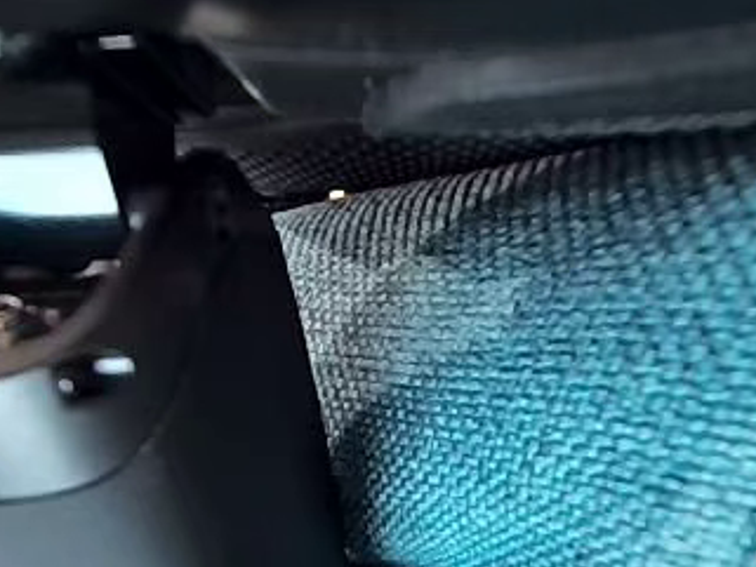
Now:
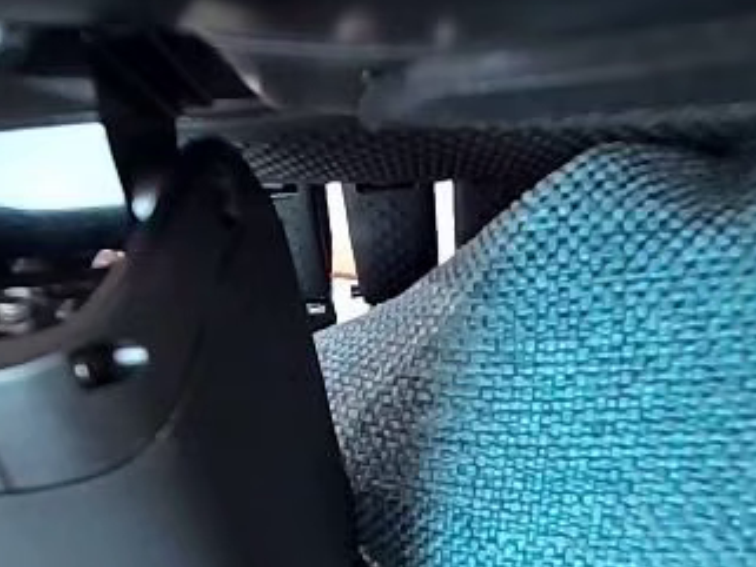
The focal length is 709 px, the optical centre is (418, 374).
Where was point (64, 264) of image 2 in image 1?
on the gripper
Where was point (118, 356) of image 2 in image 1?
moved
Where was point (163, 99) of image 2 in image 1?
on the gripper
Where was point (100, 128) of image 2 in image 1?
moved
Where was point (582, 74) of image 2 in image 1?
on the gripper
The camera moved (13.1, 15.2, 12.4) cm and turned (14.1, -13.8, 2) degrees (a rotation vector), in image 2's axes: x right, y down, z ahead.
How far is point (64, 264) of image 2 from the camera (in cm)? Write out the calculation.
Same point in image 1: it moves with the camera, so can't triangulate
Estimated depth ≈ 5.8 cm
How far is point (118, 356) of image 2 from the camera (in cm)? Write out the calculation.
Same point in image 1: it moved, so can't triangulate
Estimated depth ≈ 5.2 cm
